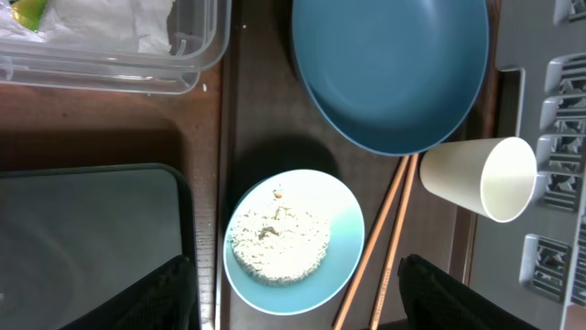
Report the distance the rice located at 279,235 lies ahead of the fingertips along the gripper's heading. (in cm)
14.3
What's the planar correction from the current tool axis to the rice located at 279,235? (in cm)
1.4 left, 10.2 down
